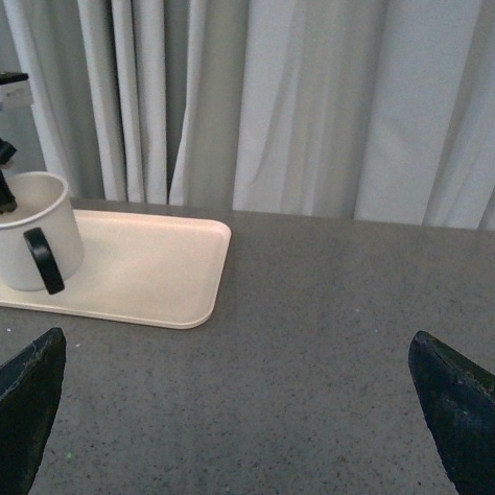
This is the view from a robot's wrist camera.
How far are you from the mug at (32,244)? Measure from the fingertips. (Unit: millimeters) Reply in plain English. Answer: Distance from the claw tips to the mug at (32,244) is estimated at 364mm.
